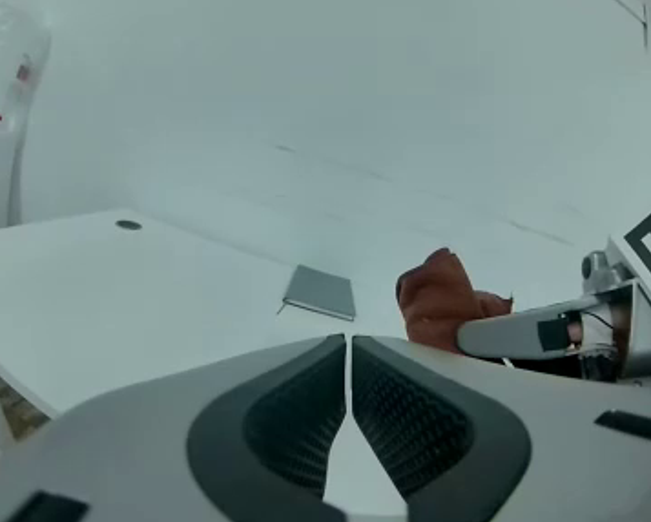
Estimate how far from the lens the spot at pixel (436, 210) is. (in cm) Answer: Around 74.8 cm
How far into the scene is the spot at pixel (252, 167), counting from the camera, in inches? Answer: Around 29.1 in
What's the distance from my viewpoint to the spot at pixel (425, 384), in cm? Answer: Around 7.6 cm
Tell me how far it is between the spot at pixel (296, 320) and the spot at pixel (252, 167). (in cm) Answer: Around 45.6 cm
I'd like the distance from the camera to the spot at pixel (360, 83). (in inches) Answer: Around 26.1 in
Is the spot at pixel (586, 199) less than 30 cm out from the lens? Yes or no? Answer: No
